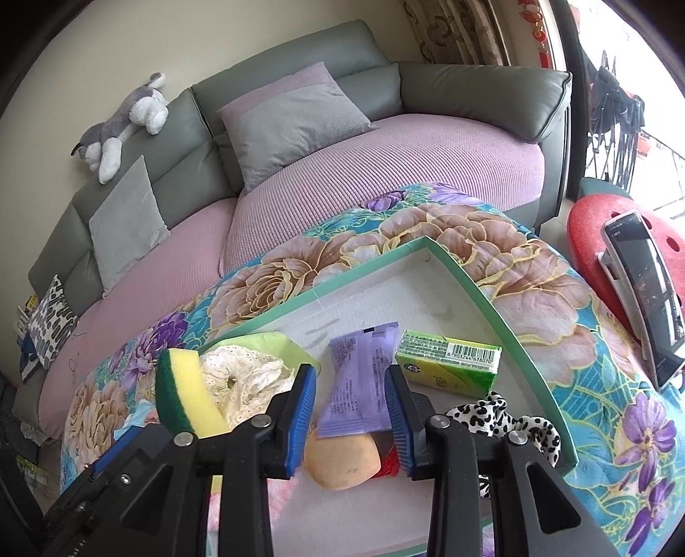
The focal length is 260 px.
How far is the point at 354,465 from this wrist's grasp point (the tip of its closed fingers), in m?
0.062

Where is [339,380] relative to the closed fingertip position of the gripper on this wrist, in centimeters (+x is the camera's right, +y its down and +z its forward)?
(-0.6, 1.6, 4.4)

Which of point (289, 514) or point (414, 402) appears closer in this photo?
point (414, 402)

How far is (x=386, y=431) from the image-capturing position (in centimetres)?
16.0

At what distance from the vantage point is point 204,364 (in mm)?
178

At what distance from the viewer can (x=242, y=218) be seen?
1.750ft

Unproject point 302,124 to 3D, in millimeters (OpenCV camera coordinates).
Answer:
(-122, -491, 597)

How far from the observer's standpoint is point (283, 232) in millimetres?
447

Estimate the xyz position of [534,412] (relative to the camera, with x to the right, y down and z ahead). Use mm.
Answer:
(122, 72, 129)

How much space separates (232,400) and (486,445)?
5.87 inches

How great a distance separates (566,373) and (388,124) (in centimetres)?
77.4

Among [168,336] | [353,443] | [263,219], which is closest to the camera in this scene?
[353,443]

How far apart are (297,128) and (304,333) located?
620 mm

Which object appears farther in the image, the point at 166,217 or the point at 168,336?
the point at 166,217

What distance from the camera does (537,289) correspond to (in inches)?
7.16

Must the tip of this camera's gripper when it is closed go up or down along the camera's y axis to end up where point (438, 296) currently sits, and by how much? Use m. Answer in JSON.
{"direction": "up", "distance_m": 0.042}

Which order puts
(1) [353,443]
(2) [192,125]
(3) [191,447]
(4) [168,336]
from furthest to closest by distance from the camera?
(2) [192,125], (4) [168,336], (1) [353,443], (3) [191,447]

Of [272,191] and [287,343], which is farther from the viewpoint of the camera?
[272,191]

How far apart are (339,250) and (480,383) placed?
238mm

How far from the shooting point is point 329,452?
14.6 cm

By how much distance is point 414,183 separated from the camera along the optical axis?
0.423 m

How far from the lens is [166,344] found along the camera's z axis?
1.119 ft

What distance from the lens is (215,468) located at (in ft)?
0.205

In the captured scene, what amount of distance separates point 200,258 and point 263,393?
467 mm

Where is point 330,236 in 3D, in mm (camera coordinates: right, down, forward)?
(-23, -90, 353)

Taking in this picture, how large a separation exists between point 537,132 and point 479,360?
0.631 metres

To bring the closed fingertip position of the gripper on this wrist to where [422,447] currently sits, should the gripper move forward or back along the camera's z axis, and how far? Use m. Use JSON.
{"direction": "back", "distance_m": 0.057}
